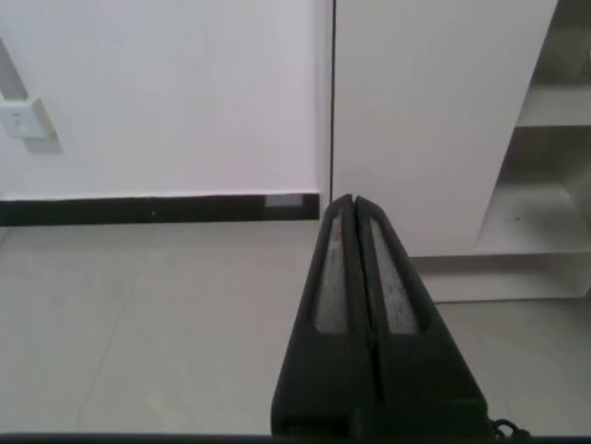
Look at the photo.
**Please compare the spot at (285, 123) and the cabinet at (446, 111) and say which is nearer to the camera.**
cabinet at (446, 111)

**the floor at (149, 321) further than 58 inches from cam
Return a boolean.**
False

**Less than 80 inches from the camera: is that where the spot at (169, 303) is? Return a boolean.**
True

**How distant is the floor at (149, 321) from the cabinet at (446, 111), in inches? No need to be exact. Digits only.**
26

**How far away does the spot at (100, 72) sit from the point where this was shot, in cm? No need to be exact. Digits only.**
81

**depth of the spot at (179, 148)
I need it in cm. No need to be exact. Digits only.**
90

